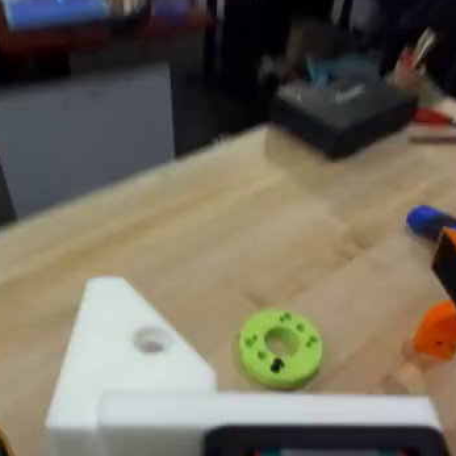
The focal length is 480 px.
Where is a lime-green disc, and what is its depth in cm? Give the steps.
Location: (284, 367)
Edges: (239, 349), (322, 349)
Size in the image = 322 - 239 = 83 px
True size ~ 8.6 cm
Distance from the camera = focal length * true size / size in the image = 480 * 8.6 / 83 = 49.7 cm
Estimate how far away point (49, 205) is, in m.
1.711
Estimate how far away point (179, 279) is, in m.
0.585
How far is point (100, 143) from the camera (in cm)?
166.5
